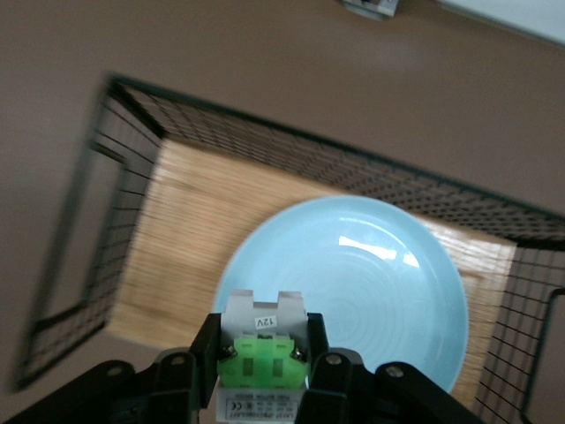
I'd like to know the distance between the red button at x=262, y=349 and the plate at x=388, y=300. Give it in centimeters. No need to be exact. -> 14 cm.
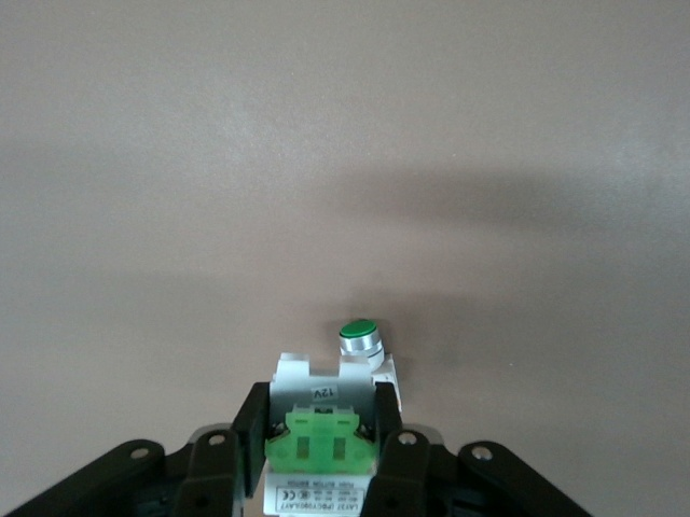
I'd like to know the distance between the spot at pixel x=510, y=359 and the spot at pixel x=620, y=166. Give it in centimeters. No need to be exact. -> 14 cm.
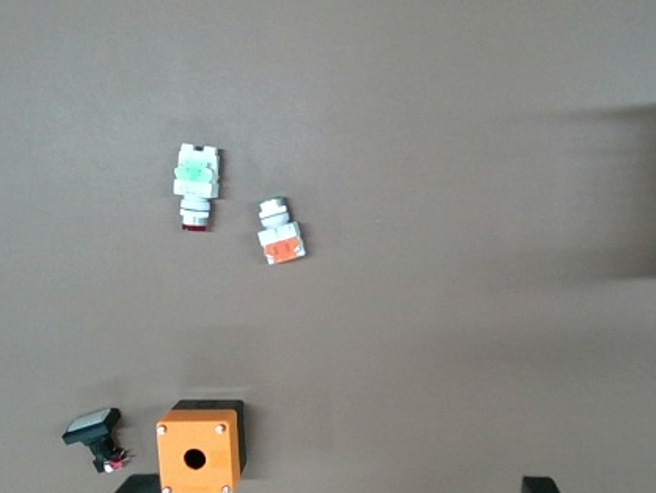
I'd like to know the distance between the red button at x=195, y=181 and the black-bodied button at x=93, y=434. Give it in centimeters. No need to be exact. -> 28 cm.
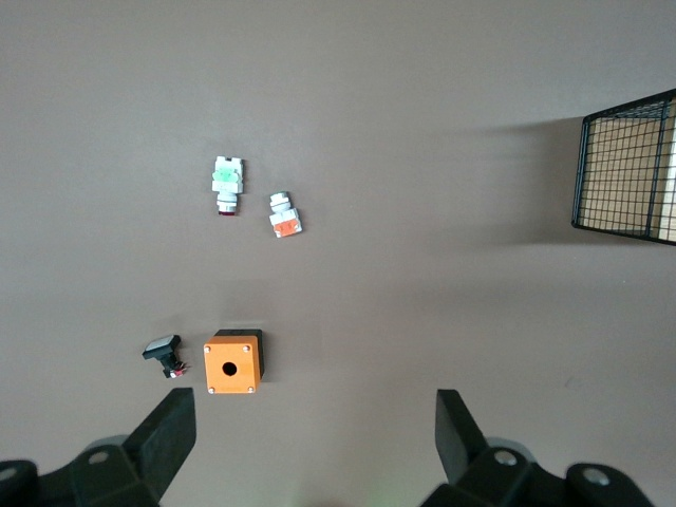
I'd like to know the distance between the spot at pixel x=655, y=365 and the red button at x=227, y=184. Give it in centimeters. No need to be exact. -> 71 cm.
